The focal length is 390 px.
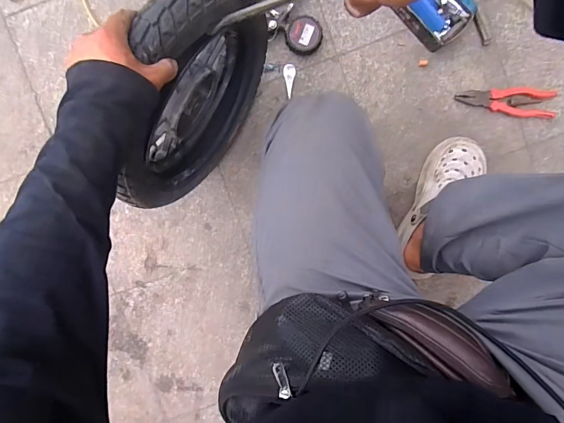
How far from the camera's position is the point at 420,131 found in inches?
30.94

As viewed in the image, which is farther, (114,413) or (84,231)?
(114,413)

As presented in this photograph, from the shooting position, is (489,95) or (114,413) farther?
(114,413)

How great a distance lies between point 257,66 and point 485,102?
0.455 meters

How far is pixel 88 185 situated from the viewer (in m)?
0.357

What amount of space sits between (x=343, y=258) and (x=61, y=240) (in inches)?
11.84

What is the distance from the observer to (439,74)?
77.4cm

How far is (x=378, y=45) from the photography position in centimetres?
76.9

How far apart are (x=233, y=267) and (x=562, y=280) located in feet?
1.859

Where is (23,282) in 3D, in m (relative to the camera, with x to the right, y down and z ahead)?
(-0.209, 0.057, 0.313)

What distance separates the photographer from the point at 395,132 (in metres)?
0.786

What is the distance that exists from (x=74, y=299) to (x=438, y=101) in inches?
28.68

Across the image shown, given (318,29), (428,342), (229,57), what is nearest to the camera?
(428,342)

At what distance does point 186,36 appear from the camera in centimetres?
45.8

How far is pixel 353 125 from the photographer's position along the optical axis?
52.4cm

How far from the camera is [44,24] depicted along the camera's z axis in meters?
0.771

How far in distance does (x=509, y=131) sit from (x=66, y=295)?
82.0 cm

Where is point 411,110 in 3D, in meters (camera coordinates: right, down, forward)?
(0.260, -0.204, 0.780)

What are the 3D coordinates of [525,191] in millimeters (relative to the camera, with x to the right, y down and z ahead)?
(359, -31, 577)

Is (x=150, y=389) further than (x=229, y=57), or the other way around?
(x=150, y=389)

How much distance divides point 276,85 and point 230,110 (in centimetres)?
12.0

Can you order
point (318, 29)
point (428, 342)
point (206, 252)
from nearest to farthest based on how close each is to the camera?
point (428, 342) < point (318, 29) < point (206, 252)

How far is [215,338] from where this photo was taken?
2.737 ft
